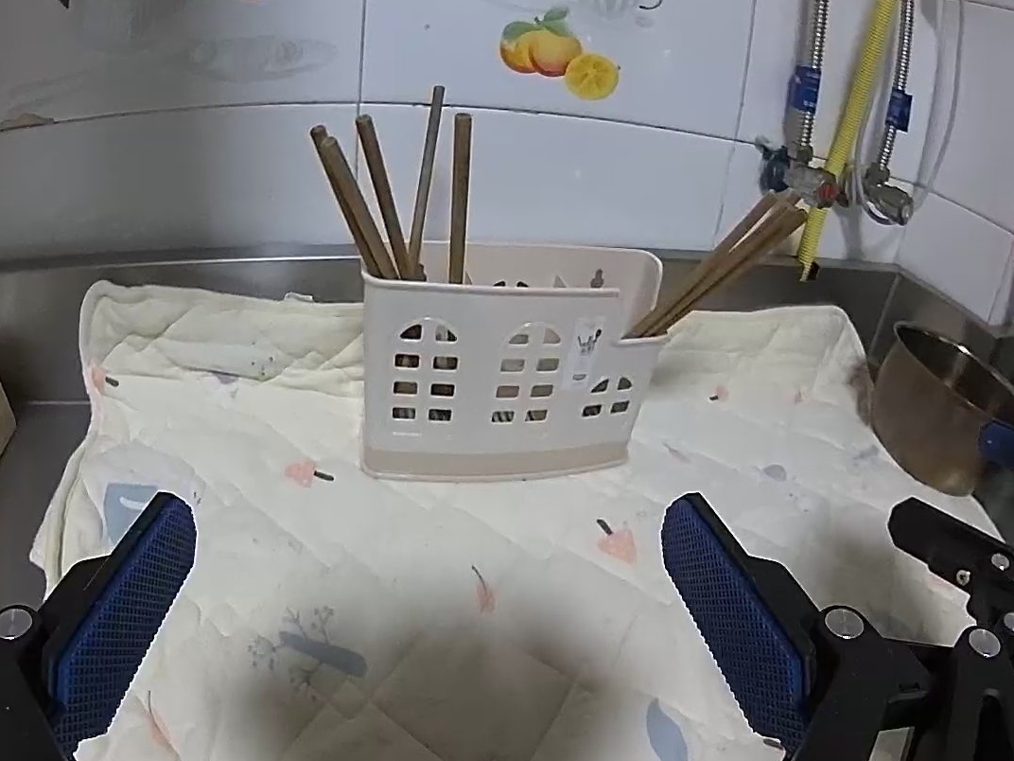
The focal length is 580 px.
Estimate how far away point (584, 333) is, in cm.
33.6
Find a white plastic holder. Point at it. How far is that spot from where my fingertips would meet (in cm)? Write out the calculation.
Where the fingertips would meet: pixel (427, 486), depth ≈ 13.1 cm
White plastic holder: pixel (509, 374), depth ≈ 34.5 cm
Ahead = object depth − fingertip depth = 34.5 − 13.1 = 21.4 cm
Right of the fingertips ≈ 4.8 cm
Down from the fingertips ≈ -1.1 cm
Distance = √(ahead² + right² + down²) = √(21.4² + 4.8² + (-1.1)²) = 22.0 cm
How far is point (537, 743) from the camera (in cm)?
21.9
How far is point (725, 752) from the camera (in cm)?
20.3
